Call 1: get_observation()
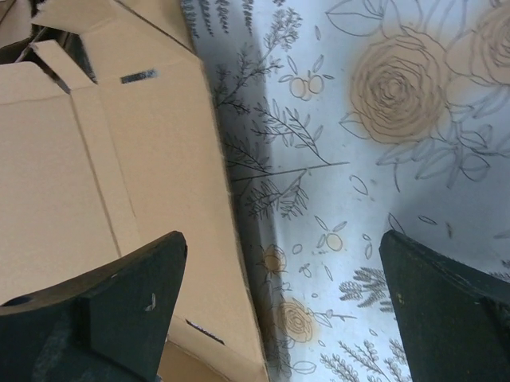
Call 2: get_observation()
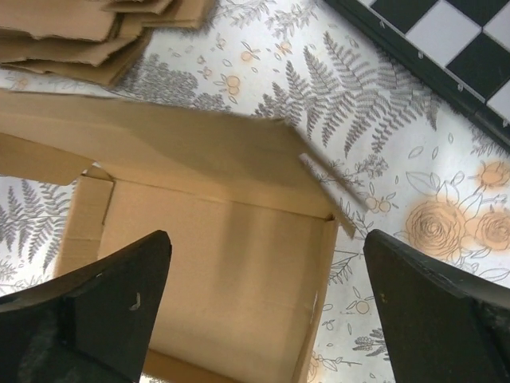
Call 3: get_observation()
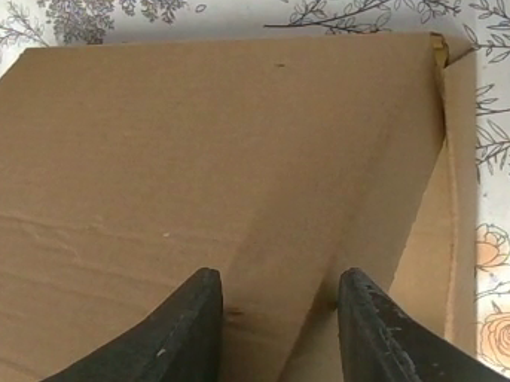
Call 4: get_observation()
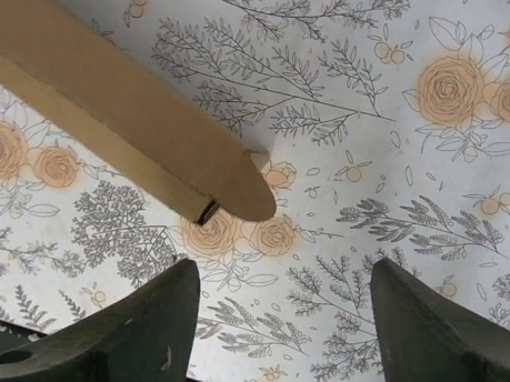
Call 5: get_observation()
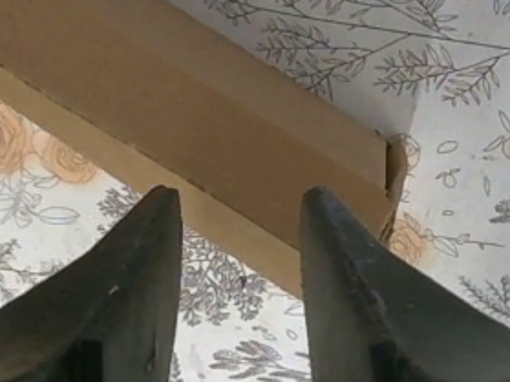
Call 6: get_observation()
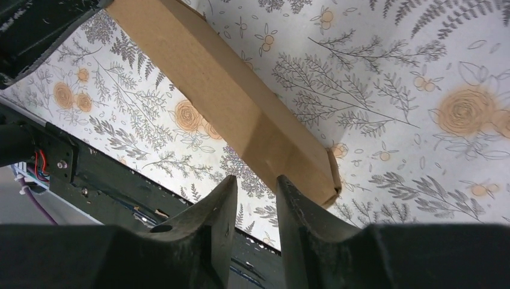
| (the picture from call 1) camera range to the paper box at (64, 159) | 27.6 cm. |
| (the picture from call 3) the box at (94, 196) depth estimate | 20.4 cm. |
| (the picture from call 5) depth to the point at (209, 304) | 36.5 cm. |
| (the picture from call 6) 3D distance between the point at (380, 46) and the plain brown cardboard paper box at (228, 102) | 17.0 cm. |
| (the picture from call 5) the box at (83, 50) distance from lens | 20.7 cm. |
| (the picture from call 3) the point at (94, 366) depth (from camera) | 8.9 cm. |
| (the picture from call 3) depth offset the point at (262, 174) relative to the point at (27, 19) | -15.5 cm. |
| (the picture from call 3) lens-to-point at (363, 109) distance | 18.3 cm. |
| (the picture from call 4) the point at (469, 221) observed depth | 29.9 cm. |
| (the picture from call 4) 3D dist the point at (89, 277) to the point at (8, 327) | 7.0 cm. |
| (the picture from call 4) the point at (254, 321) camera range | 32.1 cm. |
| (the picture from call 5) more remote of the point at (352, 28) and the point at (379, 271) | The point at (352, 28). |
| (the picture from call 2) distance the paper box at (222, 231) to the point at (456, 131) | 19.2 cm. |
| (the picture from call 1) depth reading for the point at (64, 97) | 25.8 cm. |
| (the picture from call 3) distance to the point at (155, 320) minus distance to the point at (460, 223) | -11.7 cm. |
